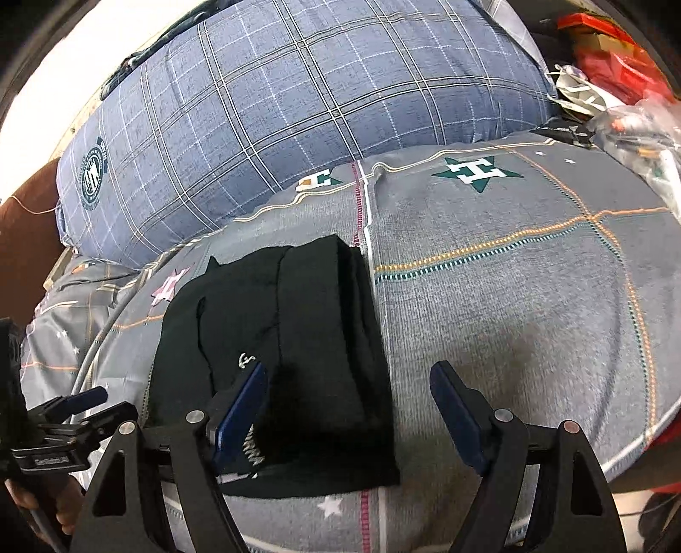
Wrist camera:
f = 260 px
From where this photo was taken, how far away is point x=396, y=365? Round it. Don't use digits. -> sixteen centimetres
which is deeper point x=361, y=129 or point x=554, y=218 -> point x=361, y=129
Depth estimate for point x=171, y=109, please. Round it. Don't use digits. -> thirty-two centimetres
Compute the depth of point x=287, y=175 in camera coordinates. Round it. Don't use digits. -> forty-two centimetres
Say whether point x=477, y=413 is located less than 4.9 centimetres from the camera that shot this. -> no
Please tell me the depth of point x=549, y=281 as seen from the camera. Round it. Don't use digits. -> fifteen centimetres
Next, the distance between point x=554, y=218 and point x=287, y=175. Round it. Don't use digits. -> forty-one centimetres
